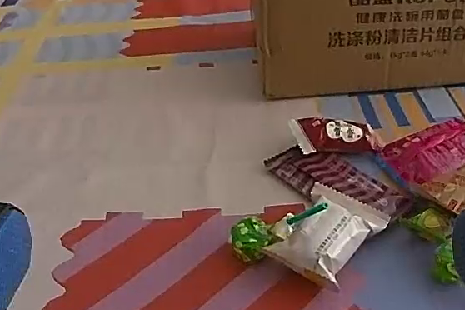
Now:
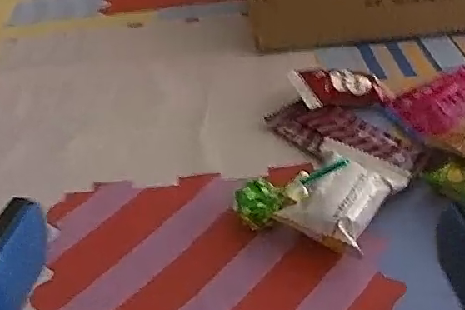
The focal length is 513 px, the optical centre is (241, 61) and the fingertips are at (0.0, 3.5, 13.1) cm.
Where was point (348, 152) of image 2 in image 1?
[335, 196]
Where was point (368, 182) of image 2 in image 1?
[350, 224]
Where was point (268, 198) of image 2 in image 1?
[259, 234]
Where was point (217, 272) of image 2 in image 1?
[211, 296]
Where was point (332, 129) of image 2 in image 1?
[325, 174]
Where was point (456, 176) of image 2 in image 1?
[432, 222]
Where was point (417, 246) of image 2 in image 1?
[392, 283]
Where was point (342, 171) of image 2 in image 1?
[326, 213]
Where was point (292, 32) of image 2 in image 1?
[296, 82]
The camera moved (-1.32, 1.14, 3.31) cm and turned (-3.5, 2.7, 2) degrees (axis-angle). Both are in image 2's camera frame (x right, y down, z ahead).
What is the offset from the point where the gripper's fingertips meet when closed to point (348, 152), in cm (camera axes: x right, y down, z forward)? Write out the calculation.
Same point in image 1: (335, 196)
Lens distortion: small
Corrected for the turn = (335, 196) rotated by (3.5, -2.7, -2) degrees = (313, 159)
Shift in x = 313 - 348 = -35 px
Pixels from centre = 313 - 241 = 72 px
Depth = (focal length × move right - pixels from centre × move ahead) / shift = (513 × (-1.32) - 72 × 3.31) / (-35) = (-677.16 - 238.32) / (-35) = -915.48 / (-35) = 26.2 cm
Right of the camera ≈ 5.6 cm
Down from the camera ≈ 4.7 cm
From the fingertips = (right, down, depth) - fingertips = (5.6, 4.7, 26.2) - (0.0, 3.5, 13.1) = (5.6, 1.2, 13.1) cm
Between the fingers? no
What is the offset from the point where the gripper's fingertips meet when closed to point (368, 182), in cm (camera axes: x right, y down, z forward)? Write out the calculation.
Same point in image 1: (350, 224)
Lens distortion: large, but it mostly cancels out here
Corrected for the turn = (350, 224) rotated by (3.5, -2.7, -2) degrees = (328, 185)
Shift in x = 328 - 368 = -40 px
Pixels from centre = 328 - 241 = 87 px
Depth = (focal length × move right - pixels from centre × move ahead) / shift = (513 × (-1.32) - 87 × 3.31) / (-40) = (-677.16 - 287.97) / (-40) = -965.13 / (-40) = 24.1 cm
Right of the camera ≈ 6.2 cm
Down from the camera ≈ 5.9 cm
From the fingertips = (right, down, depth) - fingertips = (6.2, 5.9, 24.1) - (0.0, 3.5, 13.1) = (6.2, 2.4, 11.0) cm
Between the fingers? no
